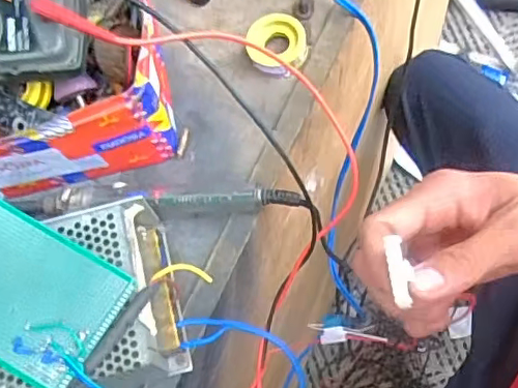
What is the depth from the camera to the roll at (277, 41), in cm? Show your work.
Edges: (245, 49), (308, 49)
True size parallel to the image plane ≈ 4.9 cm
Size in the image = 308 - 245 = 63 px
Focal length ≈ 600 px
Depth = focal length * true size / size in the image = 600 * 4.9 / 63 = 46.7 cm
